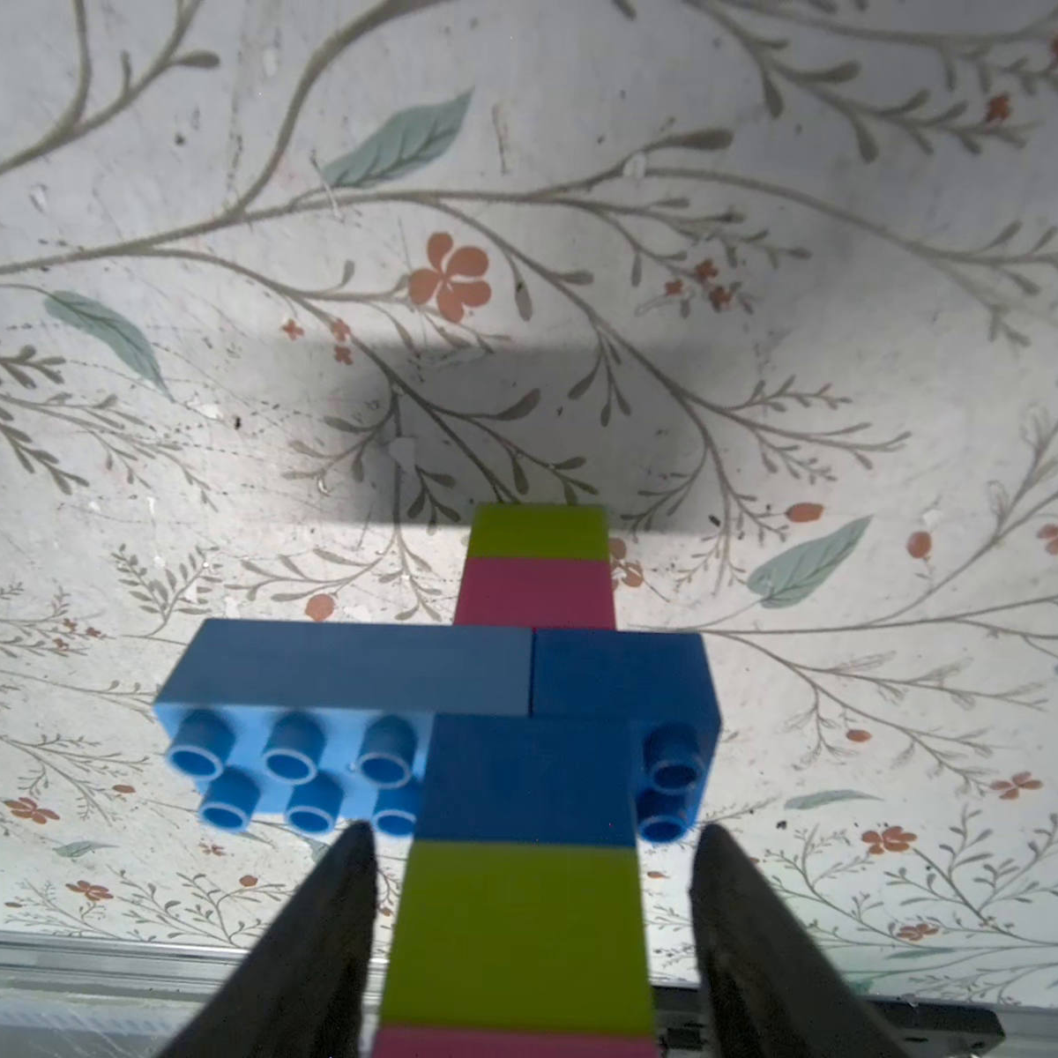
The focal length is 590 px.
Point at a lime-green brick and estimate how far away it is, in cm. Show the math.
Location: (517, 531)
Edges: (471, 530), (607, 533)
Span in pixels = √((607 - 471)² + (533 - 530)²) = 136 px
Real span ≈ 3.1 cm
Distance from the camera = focal length × real span / span in pixels = 590 × 3.1 / 136 = 13.4 cm
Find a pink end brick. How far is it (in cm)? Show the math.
Location: (517, 592)
Edges: (459, 591), (612, 595)
Span in pixels = √((612 - 459)² + (595 - 591)²) = 153 px
Real span ≈ 3.1 cm
Distance from the camera = focal length × real span / span in pixels = 590 × 3.1 / 153 = 12.0 cm
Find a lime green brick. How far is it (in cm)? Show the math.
Location: (517, 949)
Edges: (395, 930), (644, 942)
Span in pixels = √((644 - 395)² + (942 - 930)²) = 249 px
Real span ≈ 3.1 cm
Distance from the camera = focal length × real span / span in pixels = 590 × 3.1 / 249 = 7.3 cm
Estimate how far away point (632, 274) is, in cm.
11.4
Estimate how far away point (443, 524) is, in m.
0.15
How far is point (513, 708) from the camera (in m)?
0.10
